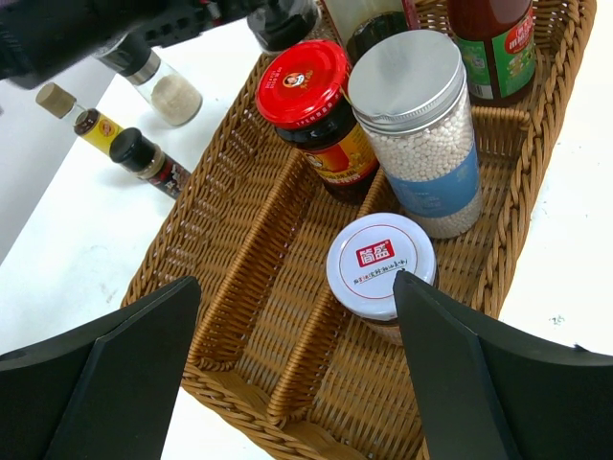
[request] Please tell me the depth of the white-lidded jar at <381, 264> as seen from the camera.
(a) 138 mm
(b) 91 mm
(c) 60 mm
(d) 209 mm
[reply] d
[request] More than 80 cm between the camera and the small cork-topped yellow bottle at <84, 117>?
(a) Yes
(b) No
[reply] b
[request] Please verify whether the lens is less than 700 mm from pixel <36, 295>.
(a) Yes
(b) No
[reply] a
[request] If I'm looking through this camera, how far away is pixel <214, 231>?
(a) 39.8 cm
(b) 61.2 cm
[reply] a
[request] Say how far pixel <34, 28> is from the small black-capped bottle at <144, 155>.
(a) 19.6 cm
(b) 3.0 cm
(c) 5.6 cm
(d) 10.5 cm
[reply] a
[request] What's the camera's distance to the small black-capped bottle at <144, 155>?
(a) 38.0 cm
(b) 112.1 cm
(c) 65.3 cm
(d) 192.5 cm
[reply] a
